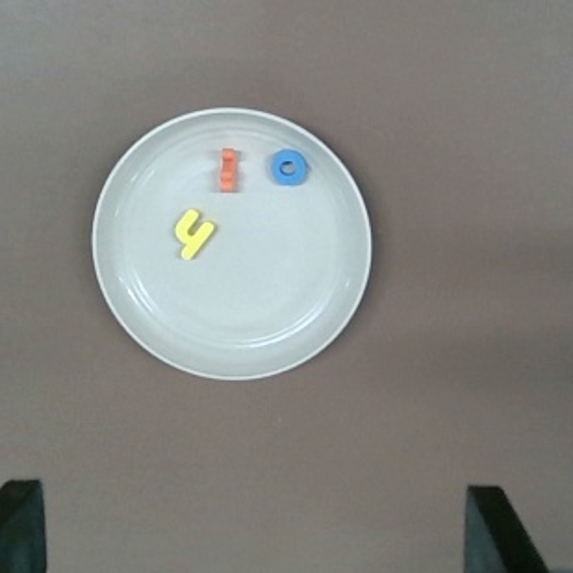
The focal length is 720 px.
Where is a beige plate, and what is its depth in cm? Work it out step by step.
Location: (267, 321)
Opposite edges: (91, 243), (371, 243)
Span in the image = 371 - 91 = 280 px
Physical span ≈ 20.0 cm
Distance = focal length × physical span / span in the image = 720 × 20.0 / 280 = 51.4 cm
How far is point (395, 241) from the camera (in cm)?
53.4
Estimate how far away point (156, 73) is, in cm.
51.1
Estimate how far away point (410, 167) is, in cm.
52.3
